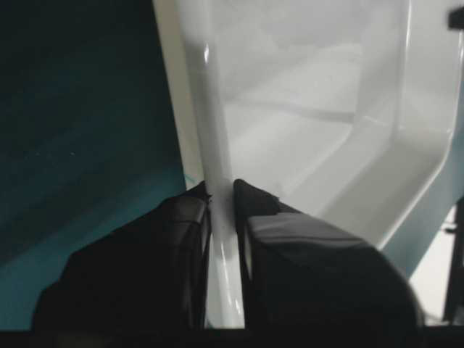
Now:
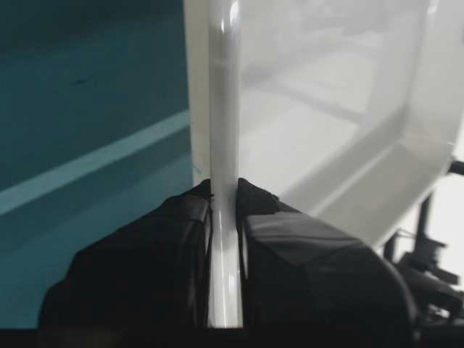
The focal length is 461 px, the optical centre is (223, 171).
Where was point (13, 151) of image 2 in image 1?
[97, 232]
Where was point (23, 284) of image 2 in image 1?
out of view
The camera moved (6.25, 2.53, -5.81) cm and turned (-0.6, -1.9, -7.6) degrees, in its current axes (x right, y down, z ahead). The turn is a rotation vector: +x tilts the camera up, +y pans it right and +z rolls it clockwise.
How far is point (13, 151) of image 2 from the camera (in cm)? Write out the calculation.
Same point in image 1: (97, 232)
Lens distortion: small
With the camera's turn undone = (97, 232) rotated by (0.6, 1.9, 7.6) degrees = (107, 211)
Parallax in x = 107 - 13 = 94 px
Pixels from centre = 107 - 223 = -116 px
Depth = (focal length * move right - pixels from centre * move ahead) / parallax = (461 * 6.25 - (-116) * (-5.81)) / 94 = (2881.25 - 673.96) / 94 = 2207.29 / 94 = 23.5 cm
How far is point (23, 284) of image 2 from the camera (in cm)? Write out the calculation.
Same point in image 1: out of view, so can't triangulate
Estimated depth ~ 26.3 cm
